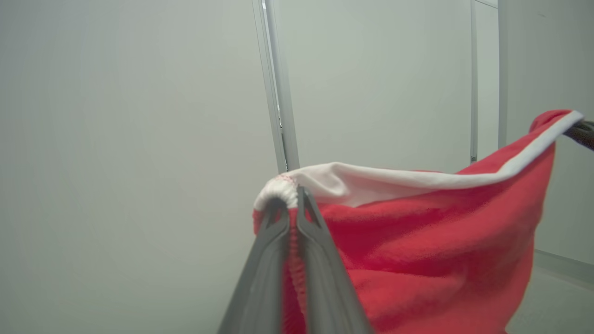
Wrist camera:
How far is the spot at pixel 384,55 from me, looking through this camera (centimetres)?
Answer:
~81.2 centimeters
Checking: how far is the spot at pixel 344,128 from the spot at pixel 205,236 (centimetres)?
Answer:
~55.3 centimeters
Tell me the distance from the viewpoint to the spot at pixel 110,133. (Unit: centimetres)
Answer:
~49.0 centimeters
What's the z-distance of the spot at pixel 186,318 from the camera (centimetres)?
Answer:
~61.0 centimeters
